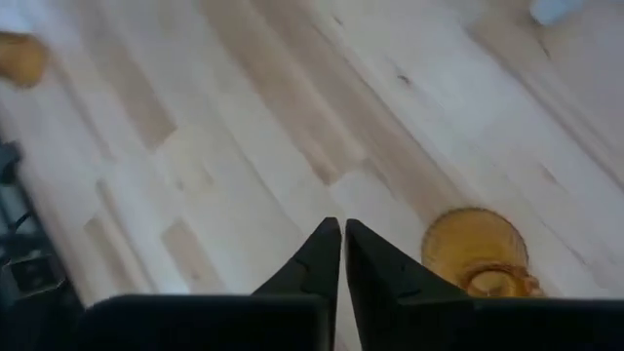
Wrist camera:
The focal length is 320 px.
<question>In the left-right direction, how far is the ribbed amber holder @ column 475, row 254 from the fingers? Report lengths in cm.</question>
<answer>8.7 cm to the right</answer>
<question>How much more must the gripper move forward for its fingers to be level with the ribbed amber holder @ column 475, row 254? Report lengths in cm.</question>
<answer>6.7 cm</answer>
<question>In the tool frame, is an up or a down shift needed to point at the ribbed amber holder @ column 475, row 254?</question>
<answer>down</answer>
